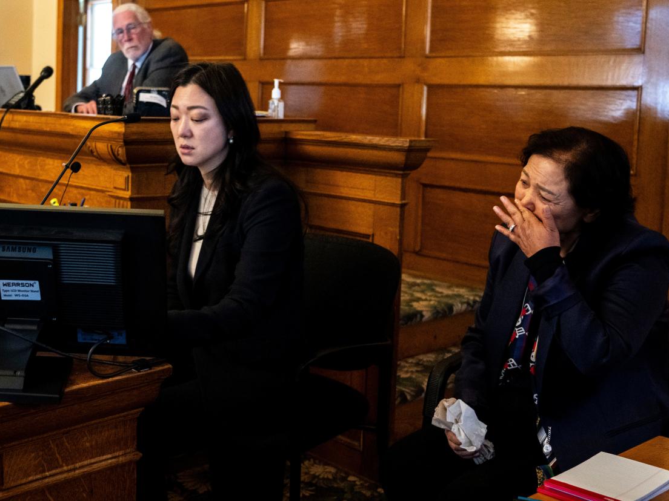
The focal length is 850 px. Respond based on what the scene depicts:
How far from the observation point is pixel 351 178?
2.71m

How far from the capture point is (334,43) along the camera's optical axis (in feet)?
14.4

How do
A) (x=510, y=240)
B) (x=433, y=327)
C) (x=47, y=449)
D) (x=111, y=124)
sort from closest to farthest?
(x=47, y=449) < (x=510, y=240) < (x=111, y=124) < (x=433, y=327)

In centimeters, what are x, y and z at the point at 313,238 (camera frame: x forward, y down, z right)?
(244, -4, -6)

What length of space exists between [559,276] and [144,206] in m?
1.39

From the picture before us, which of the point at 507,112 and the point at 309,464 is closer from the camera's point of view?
the point at 309,464

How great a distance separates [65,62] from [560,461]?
6.01 meters

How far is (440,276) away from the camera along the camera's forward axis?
13.1 feet

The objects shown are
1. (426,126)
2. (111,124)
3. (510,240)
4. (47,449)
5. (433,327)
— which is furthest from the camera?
(426,126)

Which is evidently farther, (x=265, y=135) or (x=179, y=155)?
(x=265, y=135)

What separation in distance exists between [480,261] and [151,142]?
178 centimetres

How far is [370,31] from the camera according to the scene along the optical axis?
419 centimetres

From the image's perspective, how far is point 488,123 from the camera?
3731mm

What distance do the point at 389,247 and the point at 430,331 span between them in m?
0.79

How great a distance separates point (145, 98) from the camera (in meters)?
2.98

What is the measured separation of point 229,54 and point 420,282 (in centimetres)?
205

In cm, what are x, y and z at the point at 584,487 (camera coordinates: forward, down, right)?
(129, 36, 38)

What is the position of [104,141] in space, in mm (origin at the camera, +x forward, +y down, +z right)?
(2553, -328, -689)

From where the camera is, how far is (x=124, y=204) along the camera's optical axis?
2621 mm

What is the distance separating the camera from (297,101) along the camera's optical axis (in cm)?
462

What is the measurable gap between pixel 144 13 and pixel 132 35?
0.49ft

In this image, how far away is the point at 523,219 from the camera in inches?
71.8

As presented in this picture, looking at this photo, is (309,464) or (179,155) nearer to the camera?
(179,155)
